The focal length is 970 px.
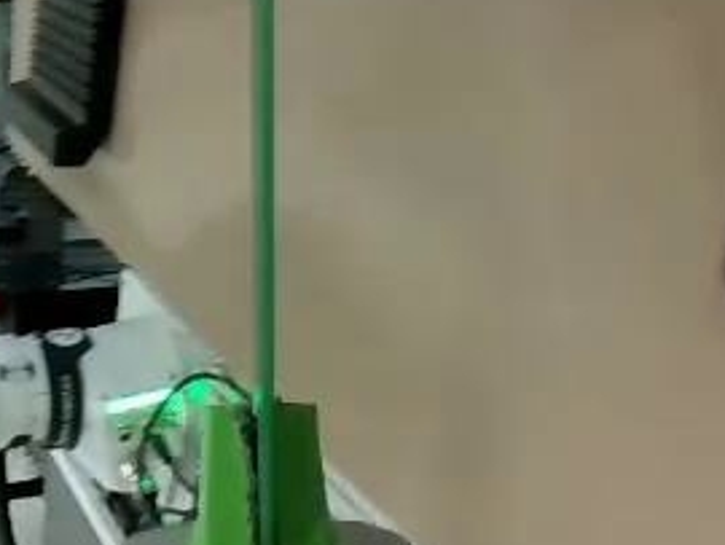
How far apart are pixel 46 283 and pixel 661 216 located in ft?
6.473

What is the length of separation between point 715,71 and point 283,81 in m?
0.283

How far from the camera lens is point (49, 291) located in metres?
2.146

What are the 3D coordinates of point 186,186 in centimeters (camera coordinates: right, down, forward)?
(-11.9, -5.8, 64.3)

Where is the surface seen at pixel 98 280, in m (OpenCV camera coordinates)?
(-0.614, 0.023, 2.189)

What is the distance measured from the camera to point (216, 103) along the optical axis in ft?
1.956

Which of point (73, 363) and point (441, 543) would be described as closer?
point (441, 543)

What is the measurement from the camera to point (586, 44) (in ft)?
1.141

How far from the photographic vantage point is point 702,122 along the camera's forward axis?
1.014ft

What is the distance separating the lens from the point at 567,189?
0.362 meters

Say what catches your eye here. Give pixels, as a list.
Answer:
- PCB (264,124)

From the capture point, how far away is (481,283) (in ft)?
1.334

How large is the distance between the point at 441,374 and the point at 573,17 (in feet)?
0.551

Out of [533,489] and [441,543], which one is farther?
[441,543]

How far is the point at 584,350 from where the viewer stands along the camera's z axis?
0.361 meters

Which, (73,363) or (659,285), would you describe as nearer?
(659,285)

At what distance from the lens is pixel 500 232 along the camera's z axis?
395 millimetres

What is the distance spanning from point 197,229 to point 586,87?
34.3cm
